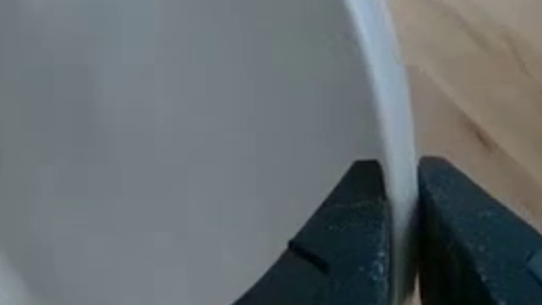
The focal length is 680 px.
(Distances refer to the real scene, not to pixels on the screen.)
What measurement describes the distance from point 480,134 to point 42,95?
20.7 cm

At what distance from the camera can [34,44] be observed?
0.174 metres

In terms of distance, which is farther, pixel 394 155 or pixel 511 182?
pixel 511 182

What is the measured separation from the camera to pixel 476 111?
31.5cm

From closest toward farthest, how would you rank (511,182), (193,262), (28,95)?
(193,262)
(28,95)
(511,182)

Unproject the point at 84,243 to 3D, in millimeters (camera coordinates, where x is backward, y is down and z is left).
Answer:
(-184, 23, 47)

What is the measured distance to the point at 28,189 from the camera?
0.195m

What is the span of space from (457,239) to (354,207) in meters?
0.014

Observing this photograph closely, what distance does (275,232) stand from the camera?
0.140 metres

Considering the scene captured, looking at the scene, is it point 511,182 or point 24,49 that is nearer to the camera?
point 24,49

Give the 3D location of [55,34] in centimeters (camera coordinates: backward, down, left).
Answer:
(-16.8, -2.9, 5.2)

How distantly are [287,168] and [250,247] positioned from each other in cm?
2.3

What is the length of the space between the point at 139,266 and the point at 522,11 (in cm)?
22.0

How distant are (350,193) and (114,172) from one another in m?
0.094

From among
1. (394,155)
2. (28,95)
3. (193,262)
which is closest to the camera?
(394,155)

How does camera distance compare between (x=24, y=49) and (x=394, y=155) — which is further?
(x=24, y=49)

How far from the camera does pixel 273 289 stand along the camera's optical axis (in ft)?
0.220

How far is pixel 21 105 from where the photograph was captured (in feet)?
0.608

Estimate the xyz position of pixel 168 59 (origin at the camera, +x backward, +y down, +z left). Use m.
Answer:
(-0.147, -0.020, 0.022)

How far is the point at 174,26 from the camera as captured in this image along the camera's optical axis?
14.2 centimetres

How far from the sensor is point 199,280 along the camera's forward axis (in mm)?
159

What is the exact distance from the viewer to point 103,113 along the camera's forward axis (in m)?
0.167

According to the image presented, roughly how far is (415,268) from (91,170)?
0.340ft
